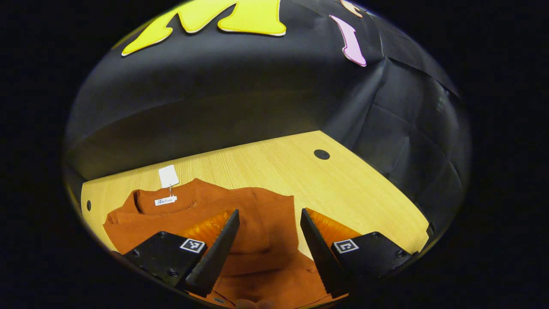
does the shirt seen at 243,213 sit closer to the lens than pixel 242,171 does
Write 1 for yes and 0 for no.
1
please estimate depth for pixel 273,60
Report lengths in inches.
approximately 8.5 inches
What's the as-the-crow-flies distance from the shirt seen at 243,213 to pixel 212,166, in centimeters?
approximately 16.0 centimeters
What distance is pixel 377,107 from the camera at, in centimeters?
approximately 52.4 centimeters
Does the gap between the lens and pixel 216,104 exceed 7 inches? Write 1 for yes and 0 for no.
1
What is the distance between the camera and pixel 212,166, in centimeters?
approximately 31.5 centimeters
